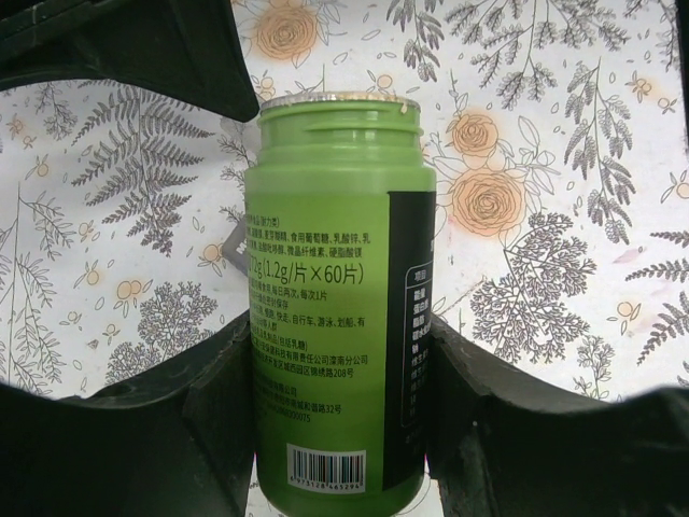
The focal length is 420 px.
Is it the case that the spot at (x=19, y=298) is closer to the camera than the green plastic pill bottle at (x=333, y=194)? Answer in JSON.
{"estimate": false}
